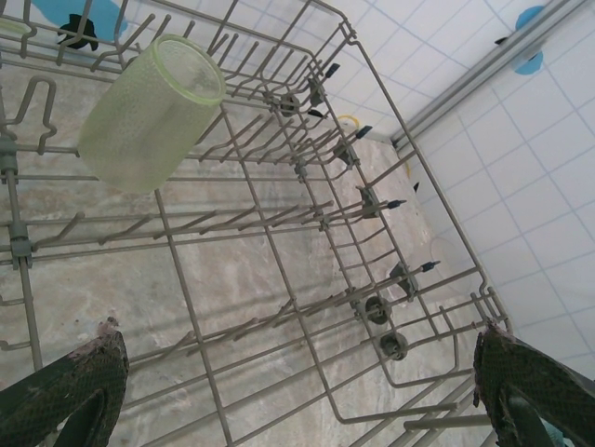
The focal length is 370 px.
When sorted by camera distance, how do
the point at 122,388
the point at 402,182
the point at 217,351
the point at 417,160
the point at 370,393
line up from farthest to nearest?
1. the point at 417,160
2. the point at 402,182
3. the point at 370,393
4. the point at 217,351
5. the point at 122,388

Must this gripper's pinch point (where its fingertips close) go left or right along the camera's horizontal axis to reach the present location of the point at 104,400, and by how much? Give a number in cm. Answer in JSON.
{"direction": "left", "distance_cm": 4.7}

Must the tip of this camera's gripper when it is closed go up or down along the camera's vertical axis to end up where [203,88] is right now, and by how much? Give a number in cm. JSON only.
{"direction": "up", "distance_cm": 13.0}

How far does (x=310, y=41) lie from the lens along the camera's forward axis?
0.526 m

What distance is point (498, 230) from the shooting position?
676mm

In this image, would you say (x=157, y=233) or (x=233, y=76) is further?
(x=233, y=76)

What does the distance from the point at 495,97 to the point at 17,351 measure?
788mm

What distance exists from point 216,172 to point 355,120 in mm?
397

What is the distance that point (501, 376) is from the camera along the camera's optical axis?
0.273 feet

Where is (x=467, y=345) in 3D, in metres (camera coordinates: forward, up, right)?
(0.578, -0.191, 0.273)

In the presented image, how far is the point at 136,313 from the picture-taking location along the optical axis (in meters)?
0.310

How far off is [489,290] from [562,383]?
1.119 feet

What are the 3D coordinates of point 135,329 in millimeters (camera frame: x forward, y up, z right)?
(303, -87, -135)

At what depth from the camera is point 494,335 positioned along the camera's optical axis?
0.087m

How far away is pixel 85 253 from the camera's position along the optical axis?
30.7cm

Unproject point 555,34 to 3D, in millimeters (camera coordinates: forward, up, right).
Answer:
(610, 321, 438)

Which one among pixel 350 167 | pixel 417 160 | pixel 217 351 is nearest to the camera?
pixel 217 351

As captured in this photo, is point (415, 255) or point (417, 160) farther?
point (417, 160)

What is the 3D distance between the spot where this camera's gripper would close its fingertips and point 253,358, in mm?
261

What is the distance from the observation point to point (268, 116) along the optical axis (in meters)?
0.549

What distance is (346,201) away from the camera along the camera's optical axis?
0.571m

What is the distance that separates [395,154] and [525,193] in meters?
0.249

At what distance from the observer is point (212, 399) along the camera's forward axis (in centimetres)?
31.3

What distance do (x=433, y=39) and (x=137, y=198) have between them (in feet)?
1.736

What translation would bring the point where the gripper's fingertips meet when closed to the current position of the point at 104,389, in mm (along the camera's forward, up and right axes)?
(-11, -6, -46)

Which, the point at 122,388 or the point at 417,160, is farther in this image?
the point at 417,160

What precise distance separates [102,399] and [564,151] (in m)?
0.732
